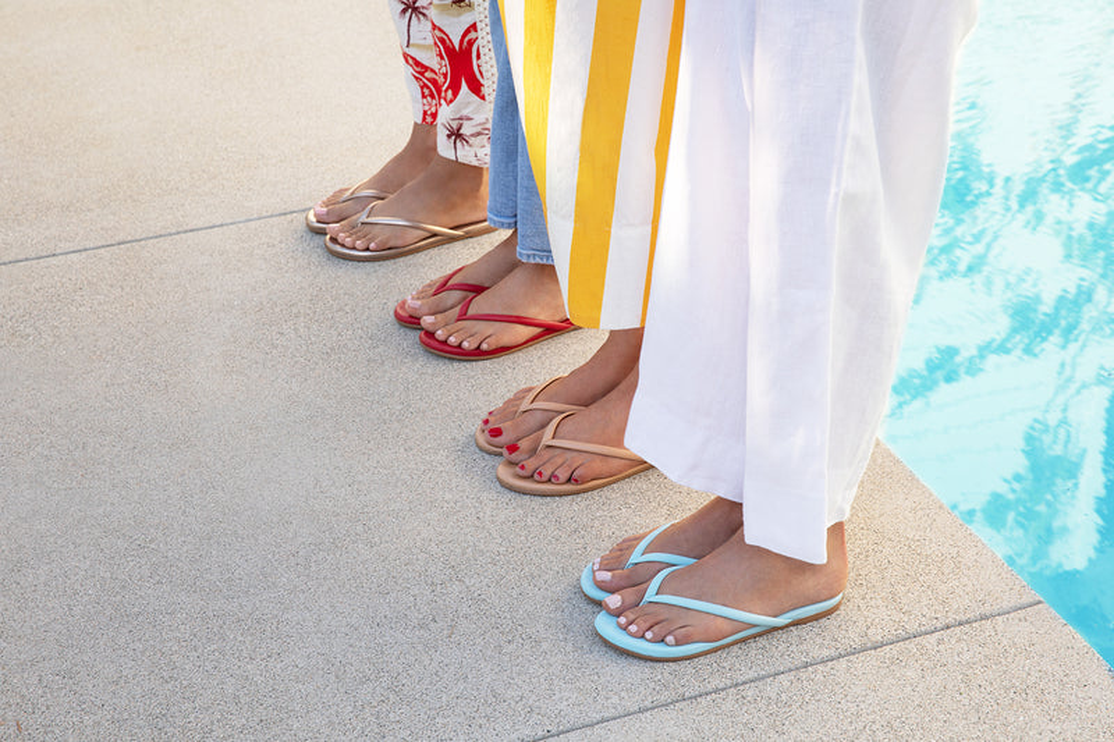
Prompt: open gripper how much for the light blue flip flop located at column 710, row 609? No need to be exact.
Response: Looks like 0.1 metres.

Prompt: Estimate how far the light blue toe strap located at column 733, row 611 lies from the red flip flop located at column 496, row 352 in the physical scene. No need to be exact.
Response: Around 0.6 metres.

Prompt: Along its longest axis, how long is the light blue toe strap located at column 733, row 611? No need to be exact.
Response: Roughly 0.2 metres at its longest.

